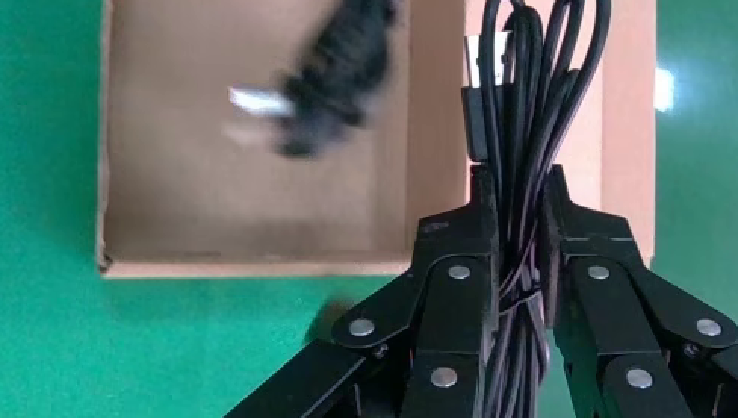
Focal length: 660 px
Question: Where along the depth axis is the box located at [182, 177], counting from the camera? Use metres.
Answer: 0.36 metres

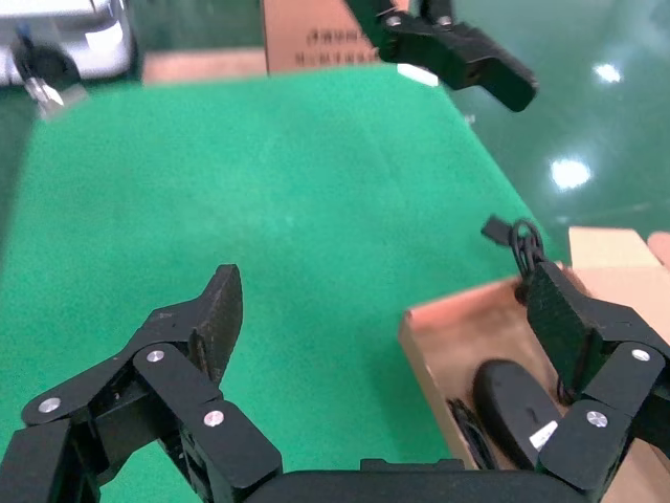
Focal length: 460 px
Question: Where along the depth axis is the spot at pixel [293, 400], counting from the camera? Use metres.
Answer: 0.40 metres

